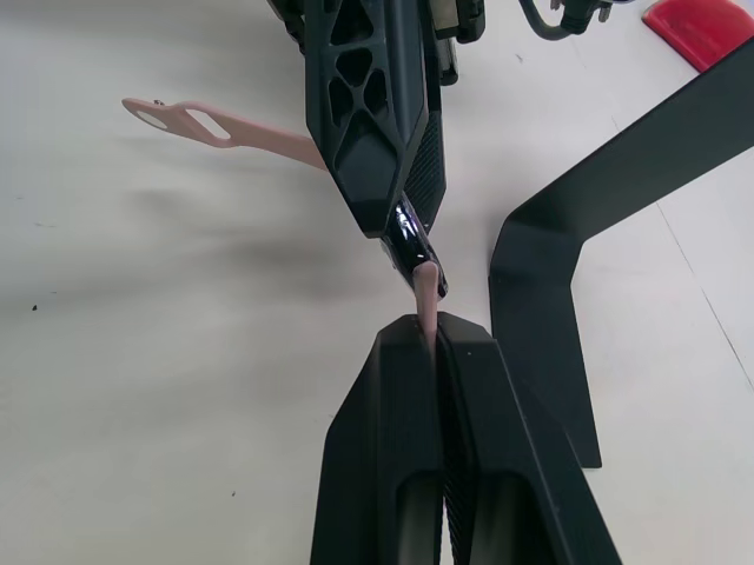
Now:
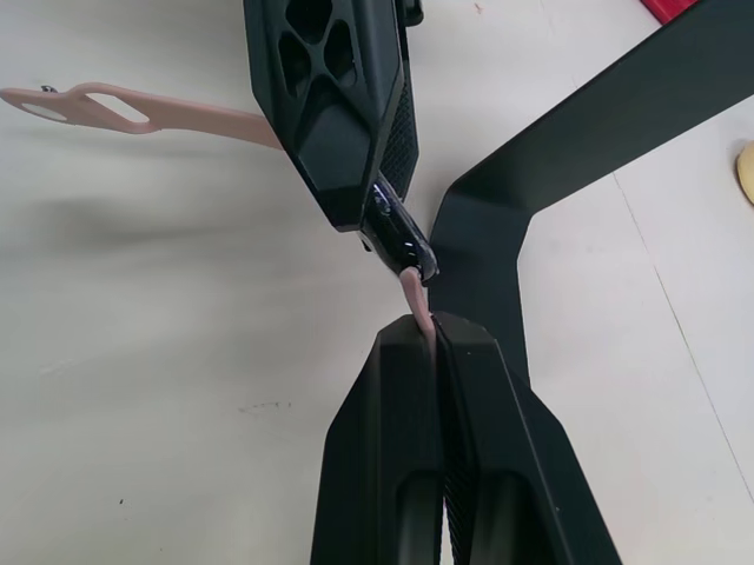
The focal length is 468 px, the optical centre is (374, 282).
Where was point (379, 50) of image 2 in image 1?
moved
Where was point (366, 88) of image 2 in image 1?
moved
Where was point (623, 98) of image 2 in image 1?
[670, 130]
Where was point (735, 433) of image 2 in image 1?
out of view
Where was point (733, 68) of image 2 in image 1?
out of view
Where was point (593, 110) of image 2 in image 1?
[642, 141]
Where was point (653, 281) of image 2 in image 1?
[705, 307]
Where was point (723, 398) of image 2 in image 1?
out of view
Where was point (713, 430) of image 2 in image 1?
out of view
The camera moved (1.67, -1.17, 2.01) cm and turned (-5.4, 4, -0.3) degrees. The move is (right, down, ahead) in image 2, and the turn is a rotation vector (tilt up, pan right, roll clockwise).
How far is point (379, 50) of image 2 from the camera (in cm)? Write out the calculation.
In image 1: it moved, so can't triangulate
Depth: about 7.9 cm
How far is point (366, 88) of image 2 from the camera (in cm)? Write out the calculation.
In image 1: it moved, so can't triangulate
Depth: about 8.1 cm
